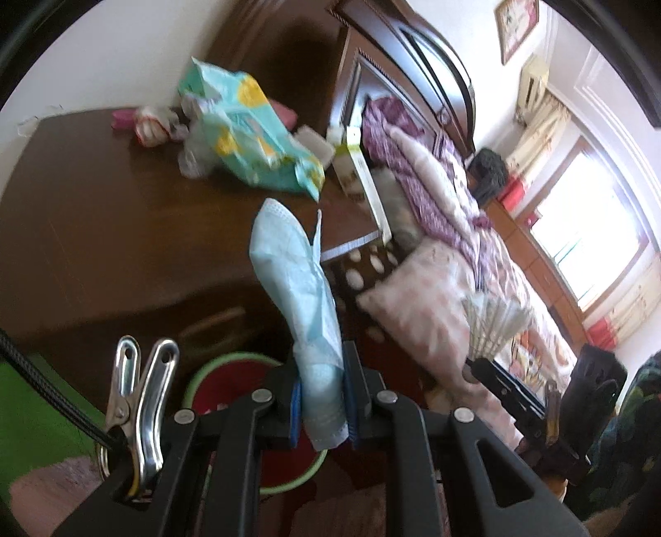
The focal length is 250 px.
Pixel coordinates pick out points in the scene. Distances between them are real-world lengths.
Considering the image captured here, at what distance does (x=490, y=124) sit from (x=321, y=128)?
244.8 cm

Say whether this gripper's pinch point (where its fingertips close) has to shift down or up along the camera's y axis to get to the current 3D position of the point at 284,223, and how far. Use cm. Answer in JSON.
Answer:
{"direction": "up", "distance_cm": 6.1}

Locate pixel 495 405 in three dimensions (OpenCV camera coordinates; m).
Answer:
(0.275, 0.200, 0.291)

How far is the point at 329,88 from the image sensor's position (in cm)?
36.6

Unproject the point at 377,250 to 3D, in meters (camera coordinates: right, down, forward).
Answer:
(0.103, -0.053, 0.455)

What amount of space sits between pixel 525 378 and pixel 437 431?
0.556 metres

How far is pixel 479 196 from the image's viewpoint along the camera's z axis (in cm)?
215.5

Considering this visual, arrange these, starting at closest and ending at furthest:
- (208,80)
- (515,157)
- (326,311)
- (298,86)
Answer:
(326,311) < (208,80) < (298,86) < (515,157)

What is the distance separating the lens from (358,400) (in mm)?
76

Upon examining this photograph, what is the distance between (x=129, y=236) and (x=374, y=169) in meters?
0.498

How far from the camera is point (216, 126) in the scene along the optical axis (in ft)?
0.640

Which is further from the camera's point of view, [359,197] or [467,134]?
[467,134]

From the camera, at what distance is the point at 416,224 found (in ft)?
1.558

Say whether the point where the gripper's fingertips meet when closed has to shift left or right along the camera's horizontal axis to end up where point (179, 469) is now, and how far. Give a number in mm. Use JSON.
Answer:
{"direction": "left", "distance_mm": 36}

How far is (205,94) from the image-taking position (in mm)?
191

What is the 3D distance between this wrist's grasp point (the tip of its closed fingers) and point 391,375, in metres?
0.323

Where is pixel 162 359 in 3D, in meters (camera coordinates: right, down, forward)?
(-0.060, 0.030, 0.078)

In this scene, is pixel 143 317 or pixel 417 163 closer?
pixel 143 317

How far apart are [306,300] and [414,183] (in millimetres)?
478

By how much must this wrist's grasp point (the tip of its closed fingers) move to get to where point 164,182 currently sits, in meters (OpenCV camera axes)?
(-0.139, -0.121, 0.048)

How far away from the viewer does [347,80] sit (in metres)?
0.372

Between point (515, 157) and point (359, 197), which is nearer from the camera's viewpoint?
point (359, 197)

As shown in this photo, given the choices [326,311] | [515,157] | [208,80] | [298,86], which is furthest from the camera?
[515,157]

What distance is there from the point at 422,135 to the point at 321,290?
68.4 cm

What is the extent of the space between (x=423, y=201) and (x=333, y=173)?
20.2cm

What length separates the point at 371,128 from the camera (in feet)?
1.566

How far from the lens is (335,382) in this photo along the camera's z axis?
9.1 cm
